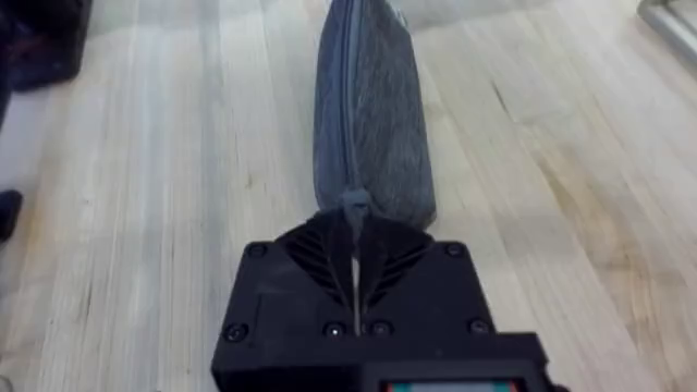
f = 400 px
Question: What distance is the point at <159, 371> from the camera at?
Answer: Somewhere near 9.9 in.

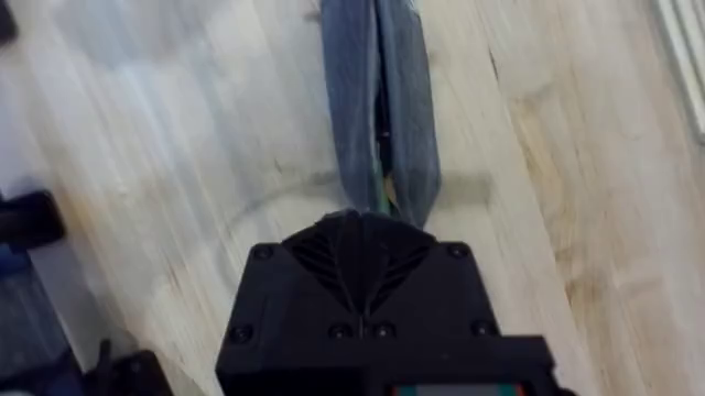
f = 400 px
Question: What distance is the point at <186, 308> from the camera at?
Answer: Somewhere near 14.6 in.

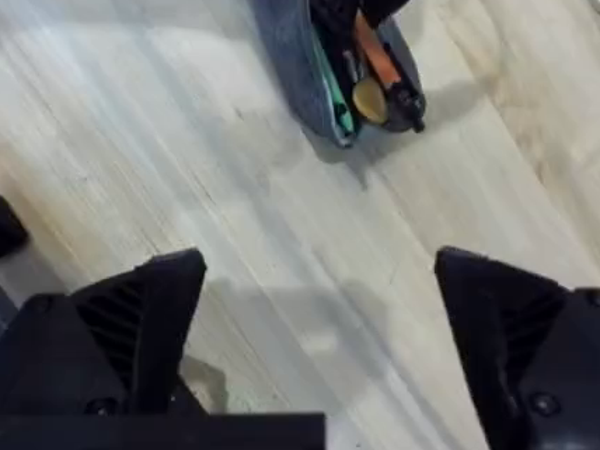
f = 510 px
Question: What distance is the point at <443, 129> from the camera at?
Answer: Somewhere near 18.9 in.

